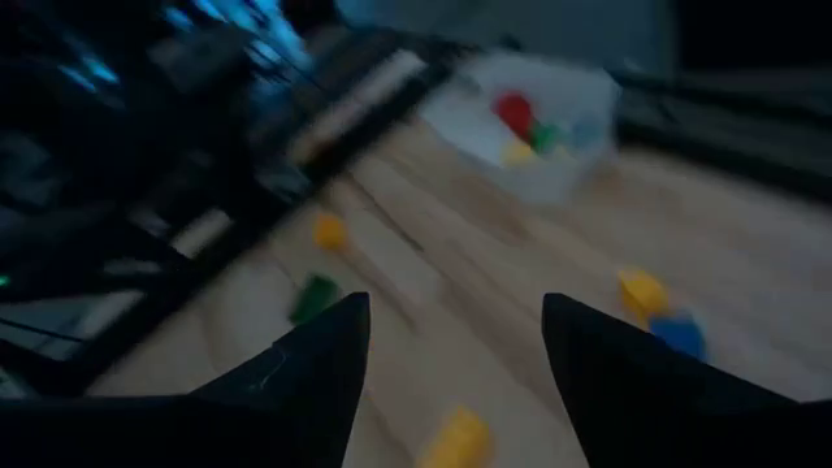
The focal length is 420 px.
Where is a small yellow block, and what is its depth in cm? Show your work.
Position in the image: (330, 232)
Edges: (330, 215), (330, 250)
Apparent span = 250 - 215 = 35 px
True span ~ 4.7 cm
Depth = focal length * true span / apparent span = 420 * 4.7 / 35 = 56.4 cm
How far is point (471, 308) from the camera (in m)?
0.417
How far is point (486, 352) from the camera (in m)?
0.381
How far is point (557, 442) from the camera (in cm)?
31.4
